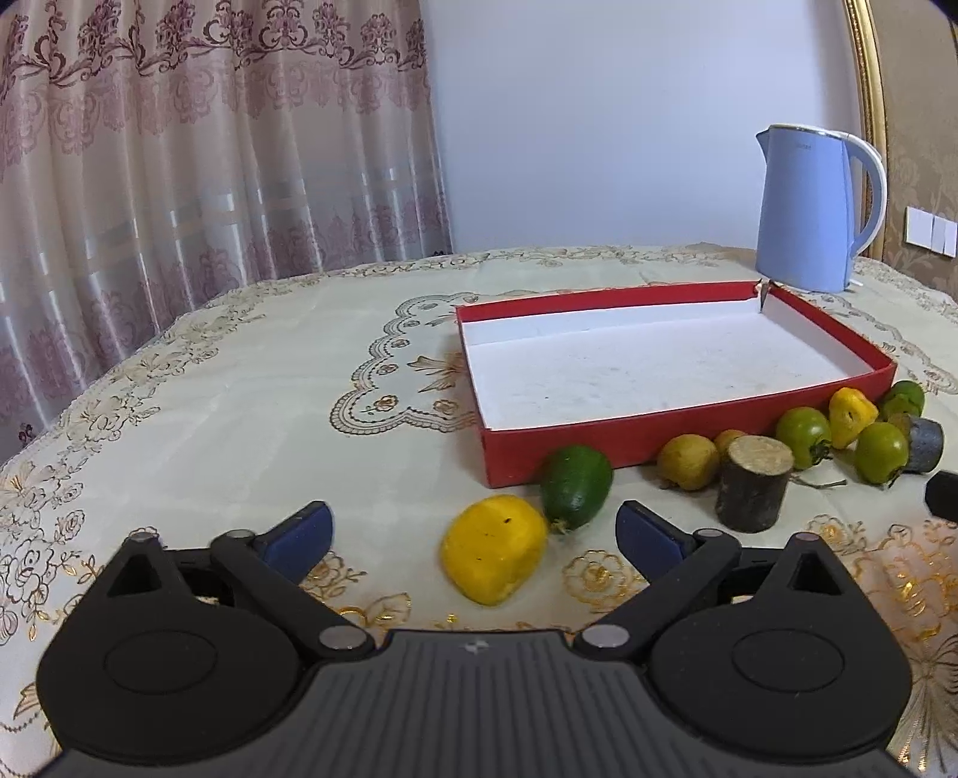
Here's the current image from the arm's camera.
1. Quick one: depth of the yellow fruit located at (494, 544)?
16.2 centimeters
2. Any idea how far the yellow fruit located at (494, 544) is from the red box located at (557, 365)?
18.8 centimeters
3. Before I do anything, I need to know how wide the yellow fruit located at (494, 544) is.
4.3 centimeters
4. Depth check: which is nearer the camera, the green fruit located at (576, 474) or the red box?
the green fruit
